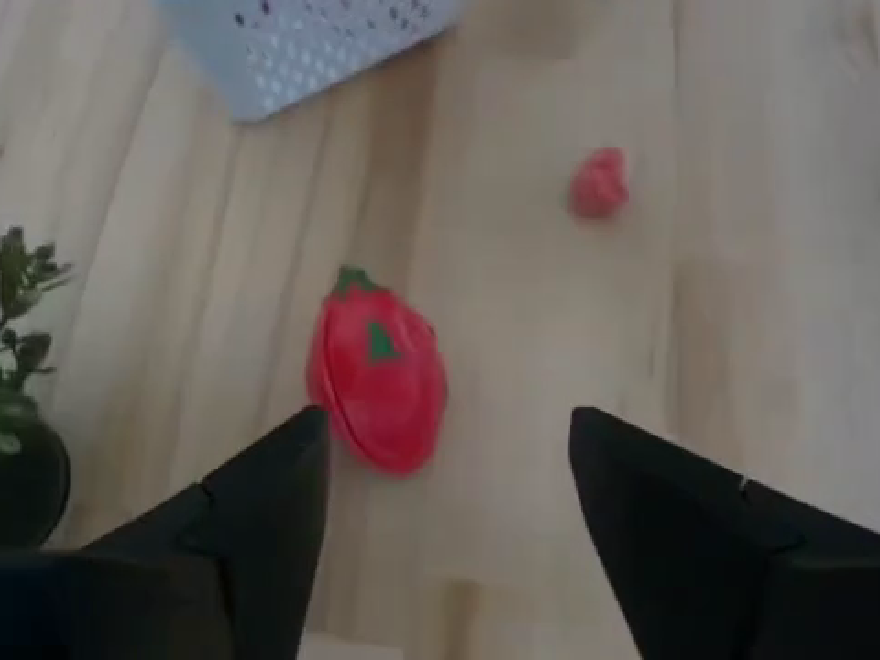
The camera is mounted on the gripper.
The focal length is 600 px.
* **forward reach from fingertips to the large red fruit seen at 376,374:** 85 mm
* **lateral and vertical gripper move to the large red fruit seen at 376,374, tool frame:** left: 18 mm and down: 24 mm
